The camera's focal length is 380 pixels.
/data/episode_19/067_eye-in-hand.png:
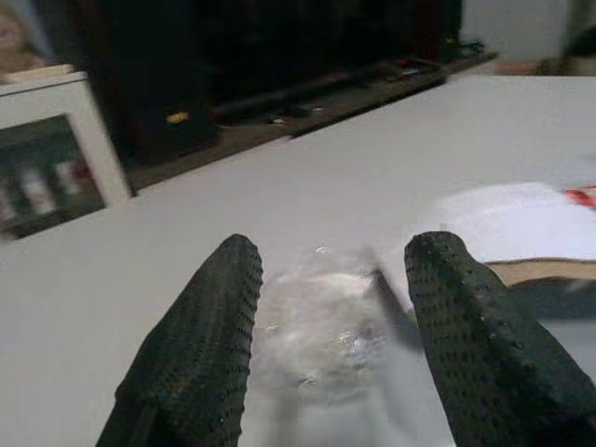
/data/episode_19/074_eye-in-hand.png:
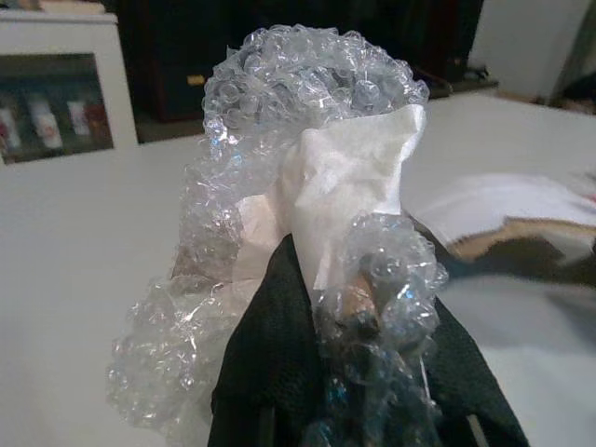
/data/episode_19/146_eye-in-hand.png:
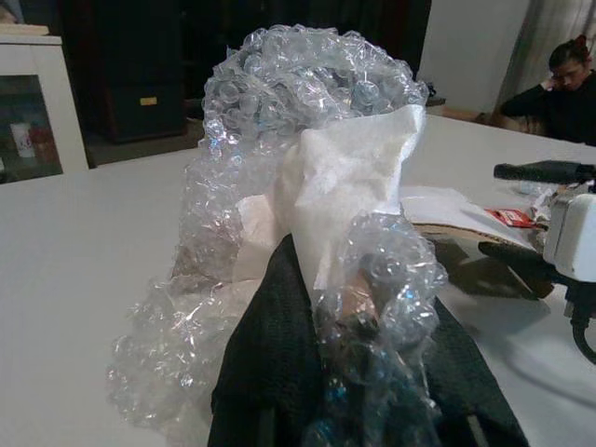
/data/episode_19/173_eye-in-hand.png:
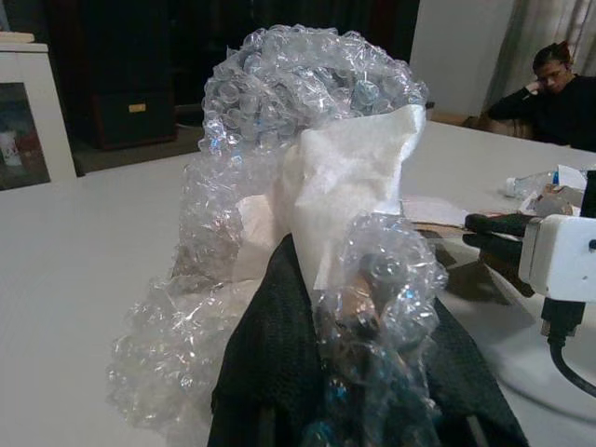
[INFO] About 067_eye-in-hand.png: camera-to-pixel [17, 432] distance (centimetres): 23.9
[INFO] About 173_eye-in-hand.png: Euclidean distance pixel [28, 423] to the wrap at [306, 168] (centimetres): 24.2
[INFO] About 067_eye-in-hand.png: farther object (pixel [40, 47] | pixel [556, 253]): pixel [40, 47]
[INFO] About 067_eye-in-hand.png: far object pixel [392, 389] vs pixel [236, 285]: pixel [392, 389]
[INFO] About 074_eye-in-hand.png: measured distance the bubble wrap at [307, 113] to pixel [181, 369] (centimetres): 8.3
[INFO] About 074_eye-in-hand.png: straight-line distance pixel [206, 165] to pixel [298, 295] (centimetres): 8.1
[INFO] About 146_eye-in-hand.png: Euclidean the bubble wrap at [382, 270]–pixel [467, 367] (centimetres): 2.1
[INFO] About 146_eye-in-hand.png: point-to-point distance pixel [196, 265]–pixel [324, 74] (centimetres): 7.3
